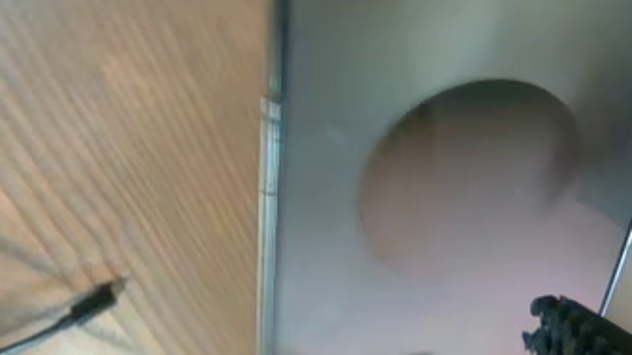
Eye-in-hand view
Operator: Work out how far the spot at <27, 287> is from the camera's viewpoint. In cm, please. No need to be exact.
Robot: It's 31 centimetres away.
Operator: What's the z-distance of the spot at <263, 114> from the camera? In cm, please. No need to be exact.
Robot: 29 centimetres from the camera.
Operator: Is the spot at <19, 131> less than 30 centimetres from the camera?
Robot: yes
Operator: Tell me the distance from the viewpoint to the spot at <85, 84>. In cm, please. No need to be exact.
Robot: About 25 centimetres.
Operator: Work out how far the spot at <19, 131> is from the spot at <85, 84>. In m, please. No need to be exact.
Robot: 0.04 metres
